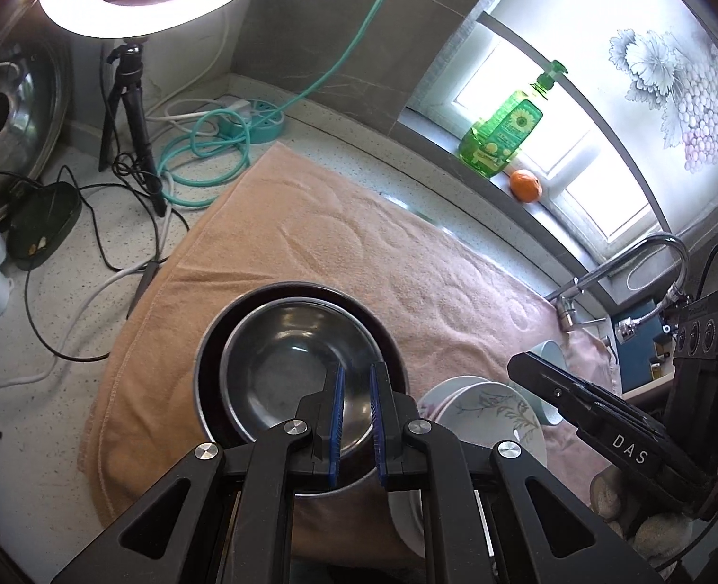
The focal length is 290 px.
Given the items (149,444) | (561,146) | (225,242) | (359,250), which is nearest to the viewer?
(149,444)

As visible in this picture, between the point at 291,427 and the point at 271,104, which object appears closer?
the point at 291,427

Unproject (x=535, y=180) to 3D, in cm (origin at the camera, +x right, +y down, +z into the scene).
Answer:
(36.2, -22.9, 48.8)

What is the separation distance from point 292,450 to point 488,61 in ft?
2.220

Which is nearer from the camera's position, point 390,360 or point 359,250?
point 390,360

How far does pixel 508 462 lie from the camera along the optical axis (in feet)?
0.197

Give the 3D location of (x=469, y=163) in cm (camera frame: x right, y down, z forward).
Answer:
(21.0, -24.5, 48.9)

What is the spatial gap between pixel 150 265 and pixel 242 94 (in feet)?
1.402

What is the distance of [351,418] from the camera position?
19.6cm

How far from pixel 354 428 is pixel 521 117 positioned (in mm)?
518

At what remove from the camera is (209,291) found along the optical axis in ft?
0.785

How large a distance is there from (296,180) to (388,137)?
24.3 cm

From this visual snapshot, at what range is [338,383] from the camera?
10.5 cm

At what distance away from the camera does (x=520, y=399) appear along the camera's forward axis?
265 millimetres

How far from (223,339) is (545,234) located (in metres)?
0.648

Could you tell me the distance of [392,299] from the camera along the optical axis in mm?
318

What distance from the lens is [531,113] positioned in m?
0.363

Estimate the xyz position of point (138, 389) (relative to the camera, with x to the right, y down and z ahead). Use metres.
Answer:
(-0.175, 0.077, 0.174)

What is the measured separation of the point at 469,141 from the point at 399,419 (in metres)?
0.537

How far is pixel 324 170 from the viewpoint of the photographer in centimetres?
38.4

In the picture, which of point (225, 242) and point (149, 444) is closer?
point (149, 444)

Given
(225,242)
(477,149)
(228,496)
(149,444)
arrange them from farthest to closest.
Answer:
(477,149) > (225,242) > (149,444) > (228,496)

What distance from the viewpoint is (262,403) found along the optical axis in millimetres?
173
